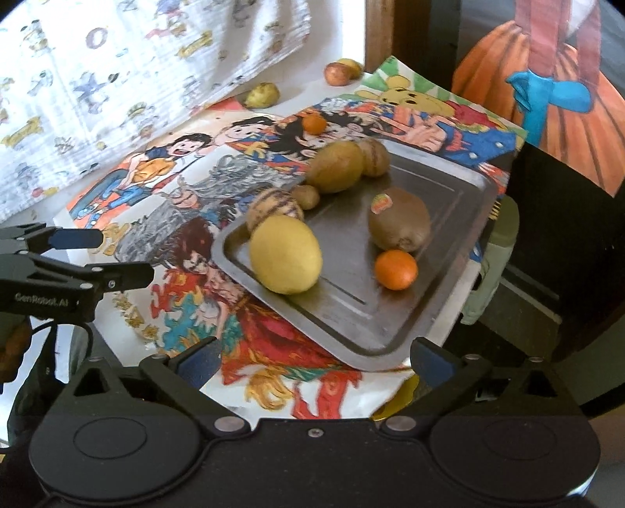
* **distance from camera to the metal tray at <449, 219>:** 287 mm
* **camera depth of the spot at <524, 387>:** 61 mm
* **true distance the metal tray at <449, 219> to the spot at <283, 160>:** 225 mm
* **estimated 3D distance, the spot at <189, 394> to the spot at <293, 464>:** 36 mm
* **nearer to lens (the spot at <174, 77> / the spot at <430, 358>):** the spot at <430, 358>
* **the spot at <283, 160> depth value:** 371 mm
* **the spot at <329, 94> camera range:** 551 mm
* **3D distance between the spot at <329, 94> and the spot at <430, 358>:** 610 mm
